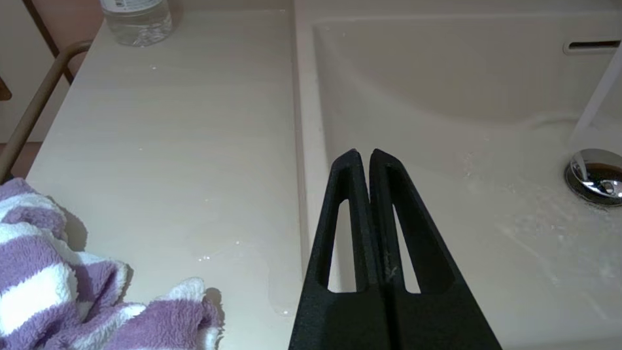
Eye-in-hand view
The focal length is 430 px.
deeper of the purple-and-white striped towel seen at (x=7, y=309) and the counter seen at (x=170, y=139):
the counter
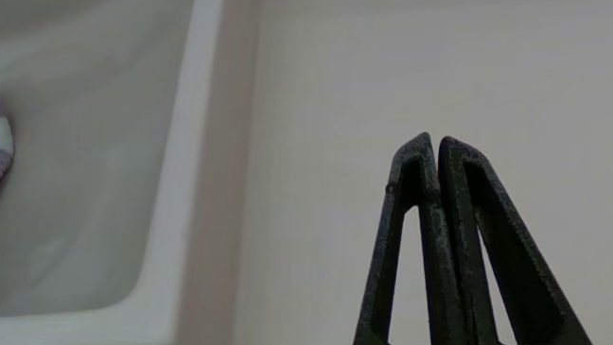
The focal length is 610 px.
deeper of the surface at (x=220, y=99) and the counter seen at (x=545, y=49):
the counter seen at (x=545, y=49)
